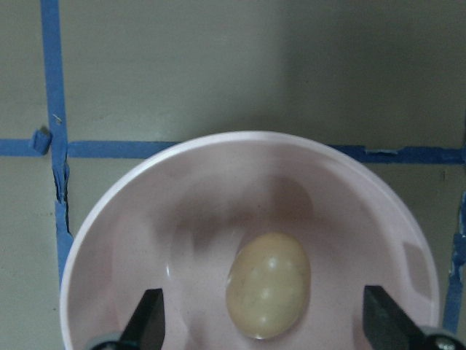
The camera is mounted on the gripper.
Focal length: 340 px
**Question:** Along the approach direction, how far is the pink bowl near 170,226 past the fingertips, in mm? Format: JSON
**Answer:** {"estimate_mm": 29}

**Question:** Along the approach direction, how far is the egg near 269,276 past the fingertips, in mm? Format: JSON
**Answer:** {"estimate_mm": 6}

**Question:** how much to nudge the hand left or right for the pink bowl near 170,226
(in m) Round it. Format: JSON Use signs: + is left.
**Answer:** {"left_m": 0.05}

